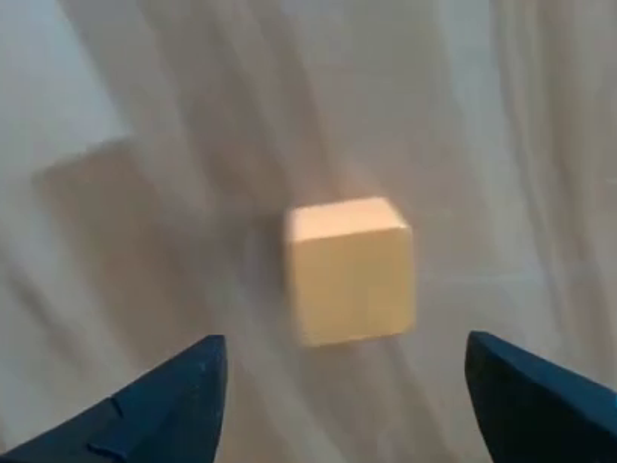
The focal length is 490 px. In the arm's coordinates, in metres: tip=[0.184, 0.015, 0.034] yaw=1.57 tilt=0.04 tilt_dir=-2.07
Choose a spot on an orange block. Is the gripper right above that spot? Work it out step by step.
Orange block: at (347, 237)
Spot straight below the gripper: (348, 317)
Offset right in the picture: about -0.001 m
Offset up in the picture: about 0.021 m
Picture right, in the arm's axes = (cos(yaw), sin(yaw)) = (cos(1.57), sin(1.57)) = (0.001, 1.000)
Picture up, in the arm's axes = (-sin(yaw), cos(yaw)) = (-1.000, 0.001)
Move = offset right * picture right + offset up * picture up = -0.001 * (0.001, 1.000) + 0.021 * (-1.000, 0.001) = (-0.021, -0.001) m
Goal = tip + move = (0.184, 0.015) + (-0.021, -0.001) = (0.163, 0.014) m
Length of the move = sqrt((-0.021)^2 + (-0.001)^2) = 0.021 m
Lined up (within 0.02 m)? 0.021 >= 0.02, so no
